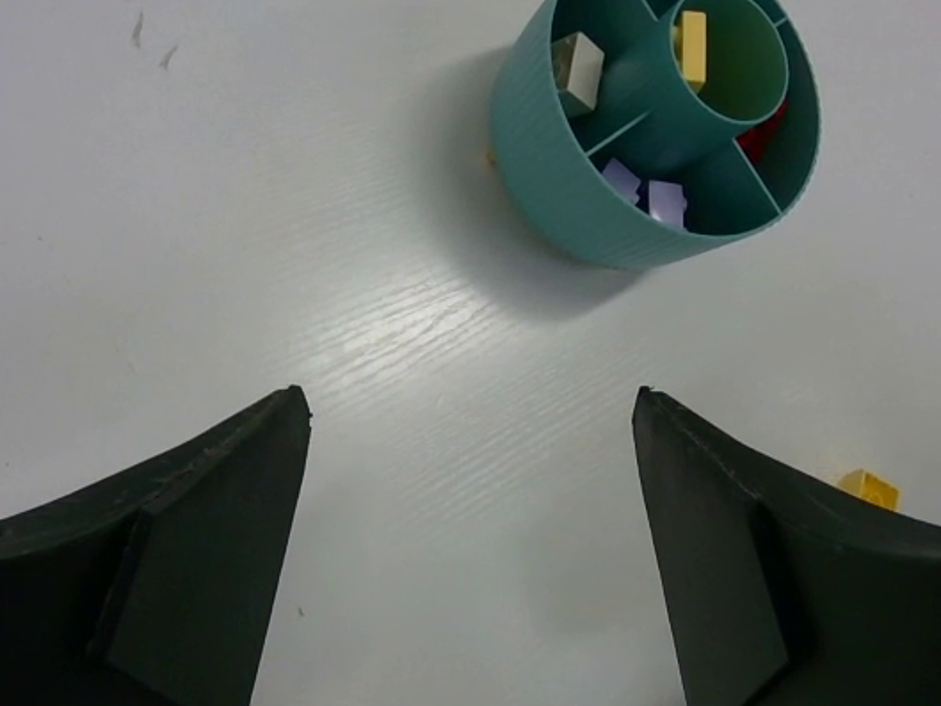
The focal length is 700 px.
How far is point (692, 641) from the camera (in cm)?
10.9
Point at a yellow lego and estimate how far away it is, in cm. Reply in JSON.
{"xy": [692, 25], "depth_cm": 28.6}
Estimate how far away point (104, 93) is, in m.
0.31
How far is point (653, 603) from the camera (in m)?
0.37
